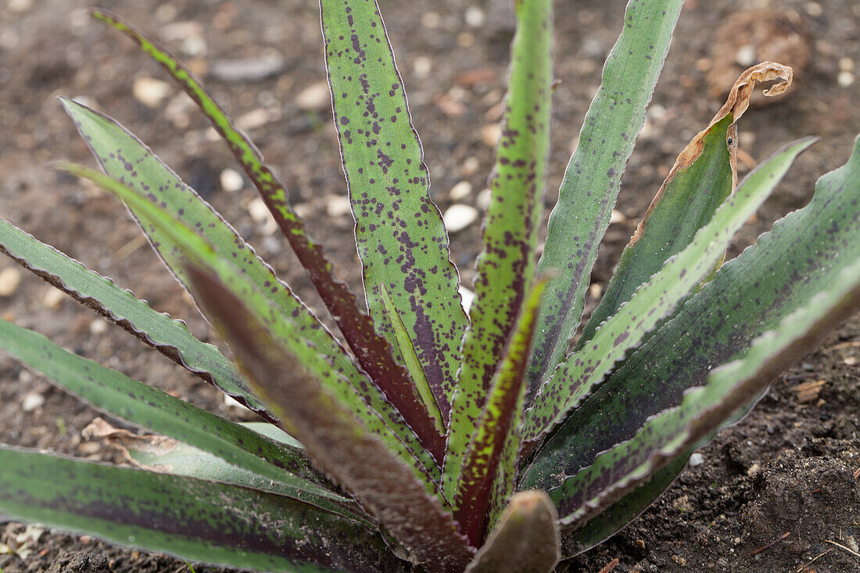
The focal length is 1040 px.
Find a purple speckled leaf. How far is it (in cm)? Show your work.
Pixel: (306, 251)
Opposite edges: (100, 10), (440, 461)
Size in the image = sqrt((440 - 100)^2 + (461 - 10)^2) = 565 px
Physical size: about 24.0 cm
Depth = focal length * physical size / size in the image = 1040 * 24.0 / 565 = 44.2 cm
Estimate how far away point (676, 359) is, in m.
0.461
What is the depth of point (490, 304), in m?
0.413
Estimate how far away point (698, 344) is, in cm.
45.7
